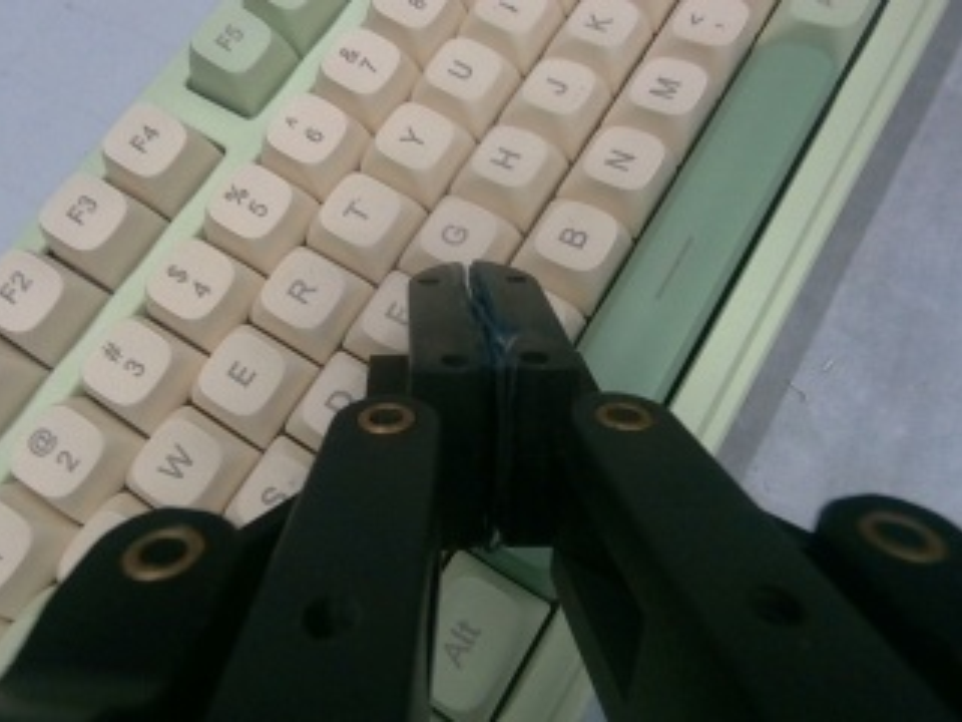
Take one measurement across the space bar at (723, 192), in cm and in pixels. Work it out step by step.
Actual span ≈ 1.7 cm
Edges: (683, 170), (764, 215)
Span in pixels = √((764 − 683)² + (215 − 170)²) = 93 px
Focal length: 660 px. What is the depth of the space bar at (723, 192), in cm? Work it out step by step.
Distance from the camera = focal length × actual span / span in pixels = 660 × 1.7 / 93 = 12.1 cm
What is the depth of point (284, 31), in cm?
14.0
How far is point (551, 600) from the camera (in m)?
0.104
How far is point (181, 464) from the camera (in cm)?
11.2
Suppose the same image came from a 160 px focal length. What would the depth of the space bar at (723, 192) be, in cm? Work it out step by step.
Distance from the camera = focal length × actual span / span in pixels = 160 × 1.7 / 93 = 2.9 cm
